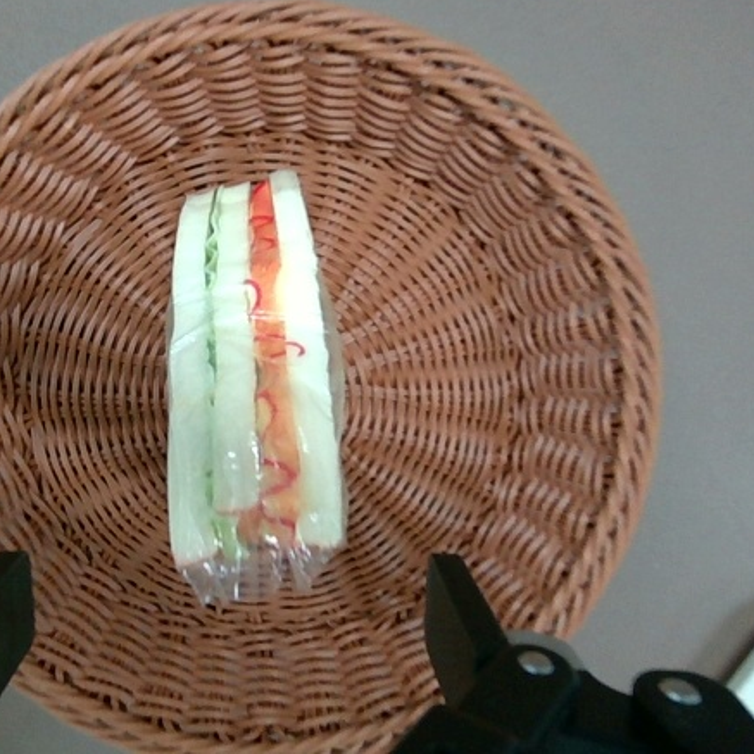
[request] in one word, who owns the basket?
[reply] unknown
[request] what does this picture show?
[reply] a plastic-wrapped sandwich lies in a round brown wicker basket on a grey surface, with black gripper parts at the bottom edge.
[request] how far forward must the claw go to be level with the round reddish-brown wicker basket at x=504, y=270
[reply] 5.2 inches along the approach axis.
